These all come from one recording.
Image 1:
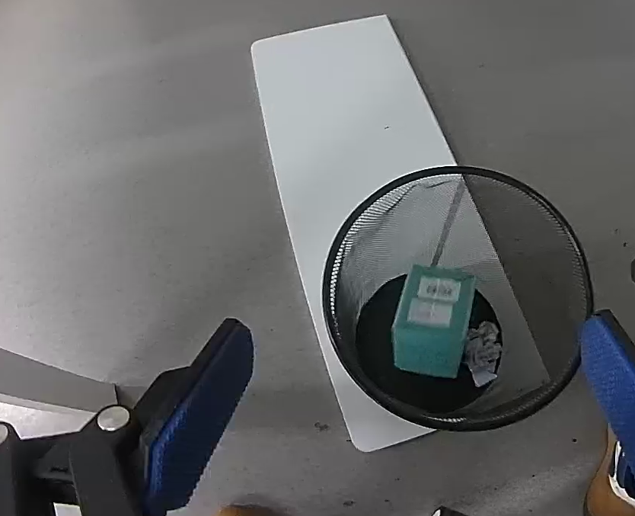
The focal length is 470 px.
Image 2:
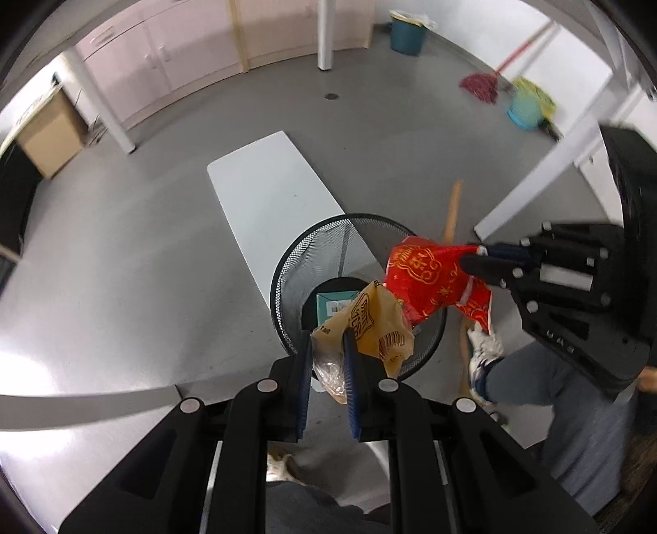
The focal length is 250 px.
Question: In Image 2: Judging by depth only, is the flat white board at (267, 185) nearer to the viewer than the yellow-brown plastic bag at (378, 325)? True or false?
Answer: false

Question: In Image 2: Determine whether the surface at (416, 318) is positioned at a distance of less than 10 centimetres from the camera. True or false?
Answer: false

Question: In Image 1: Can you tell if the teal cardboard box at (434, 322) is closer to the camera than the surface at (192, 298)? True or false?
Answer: true

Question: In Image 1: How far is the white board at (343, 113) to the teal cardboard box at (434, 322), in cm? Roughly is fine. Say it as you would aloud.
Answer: forty-four centimetres

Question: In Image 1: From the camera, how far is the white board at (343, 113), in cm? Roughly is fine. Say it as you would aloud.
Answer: eighty-two centimetres

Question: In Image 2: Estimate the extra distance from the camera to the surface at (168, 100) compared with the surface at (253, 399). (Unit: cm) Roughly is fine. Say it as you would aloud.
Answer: eighty centimetres

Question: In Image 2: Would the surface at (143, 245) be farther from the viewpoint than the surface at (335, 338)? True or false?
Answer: true

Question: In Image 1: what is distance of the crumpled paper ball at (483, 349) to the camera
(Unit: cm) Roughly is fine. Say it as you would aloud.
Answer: sixty-one centimetres

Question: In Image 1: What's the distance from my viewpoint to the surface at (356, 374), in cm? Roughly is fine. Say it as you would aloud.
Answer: thirty-nine centimetres

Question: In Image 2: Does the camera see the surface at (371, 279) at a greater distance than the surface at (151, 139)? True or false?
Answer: false

